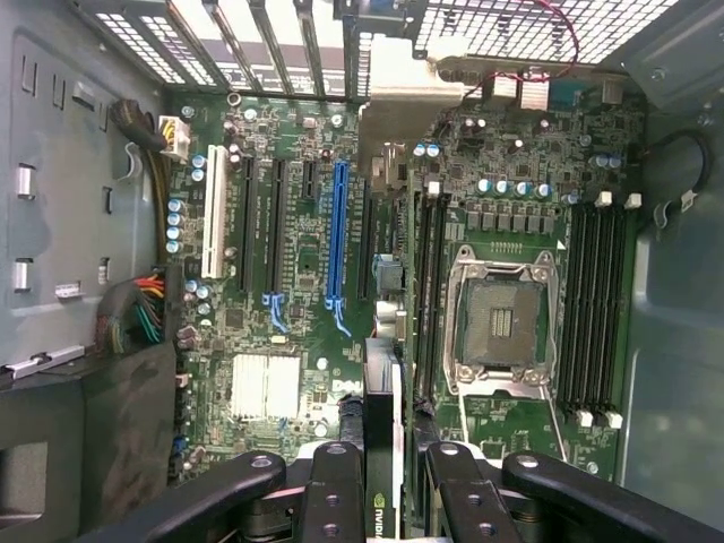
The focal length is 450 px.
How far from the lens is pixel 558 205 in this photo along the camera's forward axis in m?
0.304

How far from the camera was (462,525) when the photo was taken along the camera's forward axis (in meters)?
0.075

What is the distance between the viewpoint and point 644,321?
29.7 cm

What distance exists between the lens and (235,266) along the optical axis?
0.301 m

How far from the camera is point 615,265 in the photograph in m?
0.303

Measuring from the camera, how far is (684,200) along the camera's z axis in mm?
266

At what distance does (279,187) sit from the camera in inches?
11.78

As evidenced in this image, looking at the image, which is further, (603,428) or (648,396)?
(603,428)

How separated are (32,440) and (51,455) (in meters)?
0.010

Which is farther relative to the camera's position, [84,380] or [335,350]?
[335,350]

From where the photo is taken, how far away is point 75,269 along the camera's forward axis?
0.710 feet

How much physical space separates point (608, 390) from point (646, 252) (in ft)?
0.324

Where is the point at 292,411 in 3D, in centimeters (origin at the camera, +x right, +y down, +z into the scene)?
(-4.7, 9.2, 30.3)

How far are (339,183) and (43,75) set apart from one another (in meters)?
0.166

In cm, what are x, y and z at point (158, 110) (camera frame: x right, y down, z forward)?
(-13.3, -10.9, 29.0)

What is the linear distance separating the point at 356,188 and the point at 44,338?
0.194m

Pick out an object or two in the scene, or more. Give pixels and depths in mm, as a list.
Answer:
- motherboard [300, 265]: 303 mm
- gpu [381, 429]: 131 mm

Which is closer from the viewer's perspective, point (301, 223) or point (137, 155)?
point (137, 155)
